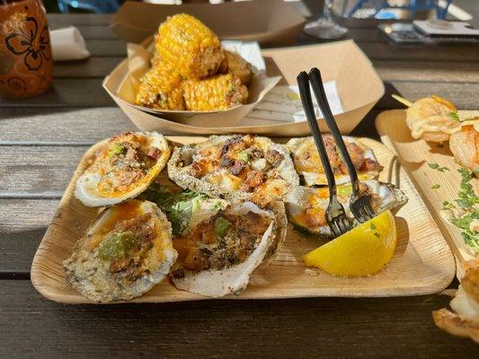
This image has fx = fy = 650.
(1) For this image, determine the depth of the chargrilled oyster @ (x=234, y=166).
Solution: 17.0 inches
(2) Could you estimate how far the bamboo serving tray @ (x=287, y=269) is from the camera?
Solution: 14.8 inches
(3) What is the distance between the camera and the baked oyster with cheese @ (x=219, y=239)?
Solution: 14.8 inches
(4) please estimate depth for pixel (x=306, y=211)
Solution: 15.9 inches
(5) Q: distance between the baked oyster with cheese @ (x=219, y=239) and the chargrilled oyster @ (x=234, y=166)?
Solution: 2.8 inches
